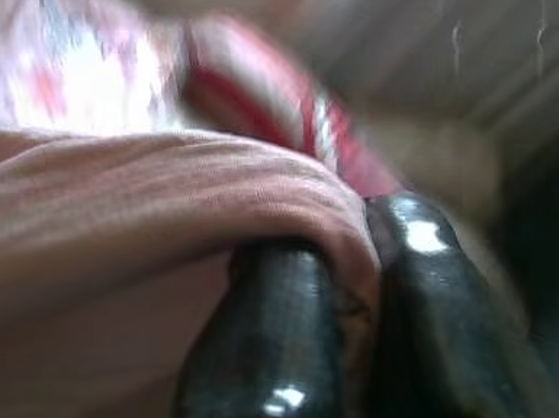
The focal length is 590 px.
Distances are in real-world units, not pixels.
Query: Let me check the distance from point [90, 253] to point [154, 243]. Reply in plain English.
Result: Roughly 0.5 in.
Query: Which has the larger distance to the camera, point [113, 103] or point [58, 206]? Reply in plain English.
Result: I think point [113, 103].
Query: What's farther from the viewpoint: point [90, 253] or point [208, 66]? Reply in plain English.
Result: Point [208, 66] lies farther out.
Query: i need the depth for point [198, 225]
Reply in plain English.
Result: The depth is 2.9 in.
